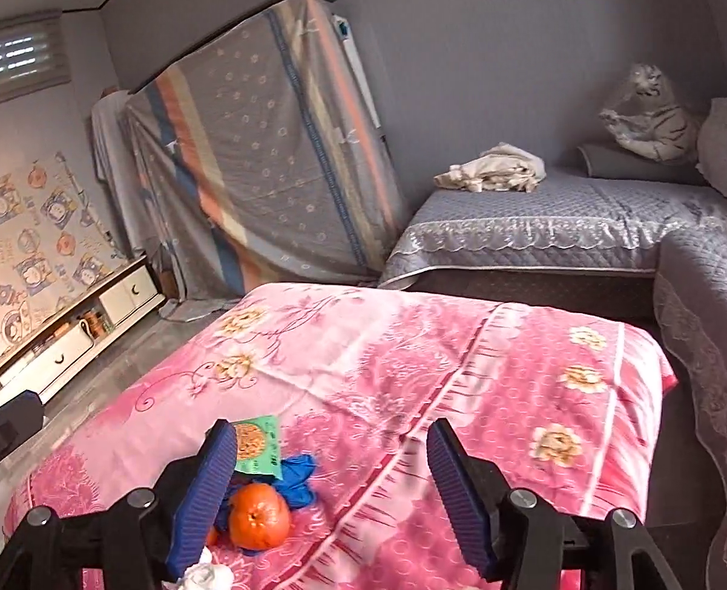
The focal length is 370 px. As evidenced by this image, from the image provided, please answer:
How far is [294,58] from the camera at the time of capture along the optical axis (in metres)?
1.500

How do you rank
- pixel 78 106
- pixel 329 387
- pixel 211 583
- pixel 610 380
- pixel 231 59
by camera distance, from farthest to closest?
pixel 78 106, pixel 231 59, pixel 329 387, pixel 610 380, pixel 211 583

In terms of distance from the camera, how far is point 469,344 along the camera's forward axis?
442 mm

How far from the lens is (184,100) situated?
5.863ft

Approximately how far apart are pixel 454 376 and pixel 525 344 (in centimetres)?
9.3

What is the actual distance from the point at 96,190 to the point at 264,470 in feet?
9.855

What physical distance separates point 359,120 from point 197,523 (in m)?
1.808

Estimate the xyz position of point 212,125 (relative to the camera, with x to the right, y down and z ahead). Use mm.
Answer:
(-823, -980, 1825)

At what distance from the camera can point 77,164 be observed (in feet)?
6.961

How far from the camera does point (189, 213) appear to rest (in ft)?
7.186

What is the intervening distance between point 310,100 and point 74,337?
6.917 feet

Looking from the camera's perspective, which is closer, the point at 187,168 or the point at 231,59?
the point at 231,59

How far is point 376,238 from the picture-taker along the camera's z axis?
1859 millimetres

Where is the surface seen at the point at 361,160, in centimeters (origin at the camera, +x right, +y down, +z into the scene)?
(-0.1, -64.4, 169.9)

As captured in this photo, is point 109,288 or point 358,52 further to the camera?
point 109,288

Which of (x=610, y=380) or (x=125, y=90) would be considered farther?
(x=125, y=90)

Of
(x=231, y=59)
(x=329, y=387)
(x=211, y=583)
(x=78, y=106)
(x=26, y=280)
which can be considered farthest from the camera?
(x=78, y=106)

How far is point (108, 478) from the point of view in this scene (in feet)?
1.173

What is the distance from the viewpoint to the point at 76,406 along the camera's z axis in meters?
1.675

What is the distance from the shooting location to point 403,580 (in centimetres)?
20.6

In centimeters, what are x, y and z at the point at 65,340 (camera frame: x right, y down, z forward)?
(-197.2, 25.3, 187.2)

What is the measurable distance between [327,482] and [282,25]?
1880 mm

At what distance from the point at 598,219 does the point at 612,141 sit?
0.989 metres
